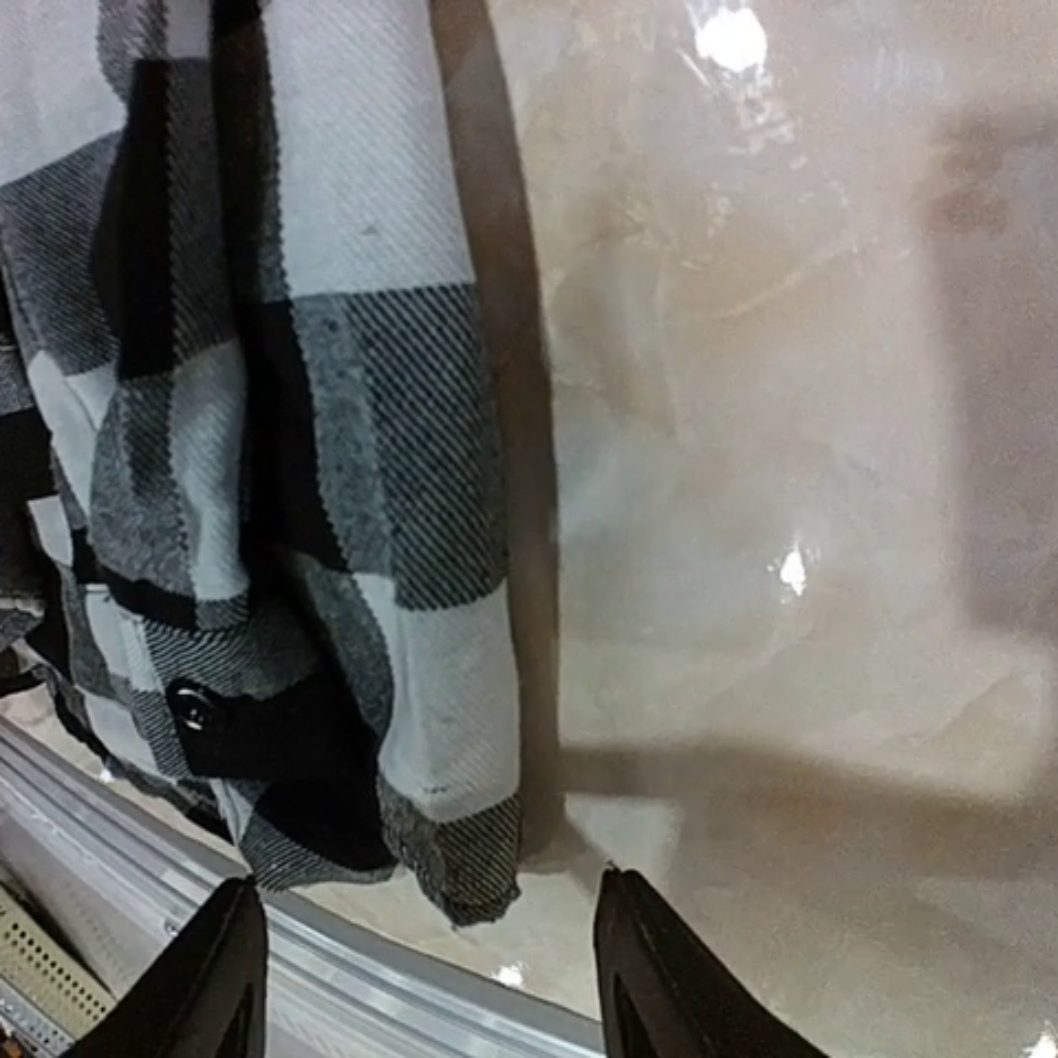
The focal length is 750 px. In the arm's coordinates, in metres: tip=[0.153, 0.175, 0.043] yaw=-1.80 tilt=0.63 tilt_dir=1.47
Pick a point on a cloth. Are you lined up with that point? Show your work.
Cloth: pixel (170, 380)
Where the gripper would land if it went straight down: (515, 812)
Error right in the image ≈ -0.048 m
Error up in the image ≈ 0.063 m
Image right, in the arm's axes = (cos(yaw), sin(yaw)) = (cos(-1.80), sin(-1.80)) = (-0.227, -0.974)
Image up, in the arm's axes = (-sin(yaw), cos(yaw)) = (0.974, -0.227)
Move = error right * image right + error up * image up = -0.048 * (-0.227, -0.974) + 0.063 * (0.974, -0.227) = (0.072, 0.032) m
New position = tip + move = (0.153, 0.175) + (0.072, 0.032) = (0.225, 0.207) m
Distance to move = sqrt(0.072^2 + 0.032^2) = 0.079 m
Lined up (within 0.02 m)? 0.079 >= 0.02, so no
